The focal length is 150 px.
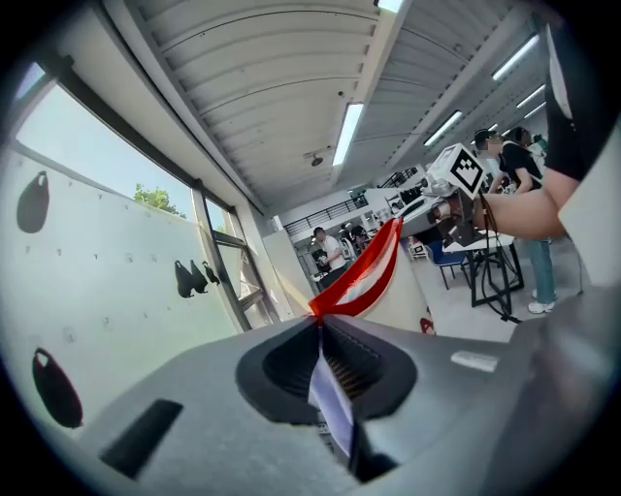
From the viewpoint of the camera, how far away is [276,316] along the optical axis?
221.4cm

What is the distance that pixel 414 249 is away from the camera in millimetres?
3708

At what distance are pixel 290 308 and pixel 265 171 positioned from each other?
2.38 metres

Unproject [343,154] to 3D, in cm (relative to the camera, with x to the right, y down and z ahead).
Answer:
(44.8, -146.3, 214.3)

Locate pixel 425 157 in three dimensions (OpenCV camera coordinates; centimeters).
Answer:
(359.1, -288.0, 375.7)

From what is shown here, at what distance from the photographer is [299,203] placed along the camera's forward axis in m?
3.70

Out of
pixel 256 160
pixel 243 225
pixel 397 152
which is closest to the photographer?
pixel 256 160

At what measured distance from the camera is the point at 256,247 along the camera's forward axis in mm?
2335

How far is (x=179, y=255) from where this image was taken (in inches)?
35.88

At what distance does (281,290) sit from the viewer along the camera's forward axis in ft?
7.44

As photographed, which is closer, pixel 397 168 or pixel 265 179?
pixel 265 179

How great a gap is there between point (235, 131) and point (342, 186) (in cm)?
297.3

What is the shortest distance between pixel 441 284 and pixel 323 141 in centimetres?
306.6

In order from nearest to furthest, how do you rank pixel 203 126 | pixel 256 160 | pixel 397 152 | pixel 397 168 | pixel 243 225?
pixel 203 126, pixel 256 160, pixel 243 225, pixel 397 152, pixel 397 168

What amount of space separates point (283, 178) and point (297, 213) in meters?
1.72

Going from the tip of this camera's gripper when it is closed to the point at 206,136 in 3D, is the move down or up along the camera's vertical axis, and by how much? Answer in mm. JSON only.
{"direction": "up", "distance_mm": 1121}

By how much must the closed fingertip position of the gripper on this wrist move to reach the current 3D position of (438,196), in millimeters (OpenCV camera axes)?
(197, -135, 89)

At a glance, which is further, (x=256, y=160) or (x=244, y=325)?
(x=256, y=160)

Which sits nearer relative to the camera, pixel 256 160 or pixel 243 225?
pixel 256 160

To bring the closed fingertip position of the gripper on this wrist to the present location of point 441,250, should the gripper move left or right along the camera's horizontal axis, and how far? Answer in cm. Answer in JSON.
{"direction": "right", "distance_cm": 183.1}

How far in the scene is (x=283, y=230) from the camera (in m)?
2.38

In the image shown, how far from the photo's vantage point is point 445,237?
22.1 cm

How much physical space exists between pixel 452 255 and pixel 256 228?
308.1 cm

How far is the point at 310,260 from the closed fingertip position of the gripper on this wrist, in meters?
2.68

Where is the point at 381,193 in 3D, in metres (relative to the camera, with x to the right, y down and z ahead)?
(2.104, -1.655, 4.359)

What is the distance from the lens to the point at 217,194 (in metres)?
1.86

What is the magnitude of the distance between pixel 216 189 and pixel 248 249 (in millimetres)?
1060
